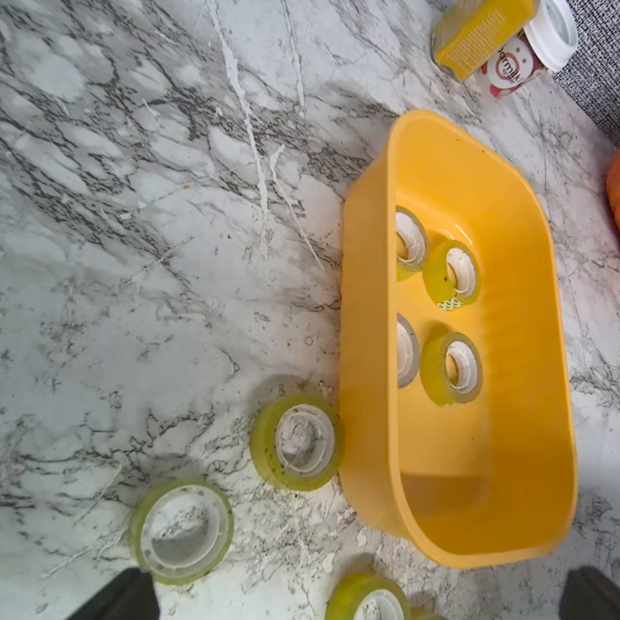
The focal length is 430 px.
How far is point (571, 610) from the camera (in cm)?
9.0
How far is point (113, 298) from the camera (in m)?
0.19
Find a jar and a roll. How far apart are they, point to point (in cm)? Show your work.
Jar: pixel (540, 50), depth ~ 37.0 cm
Roll: pixel (297, 428), depth ~ 23.3 cm
Difference in the image plane ~ 33.9 cm
Depth difference = 37.0 - 23.3 = 13.7 cm
Distance = sqrt(difference in the image plane**2 + depth difference**2) = sqrt(33.9**2 + 13.7**2) = 36.6 cm
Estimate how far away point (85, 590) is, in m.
0.17
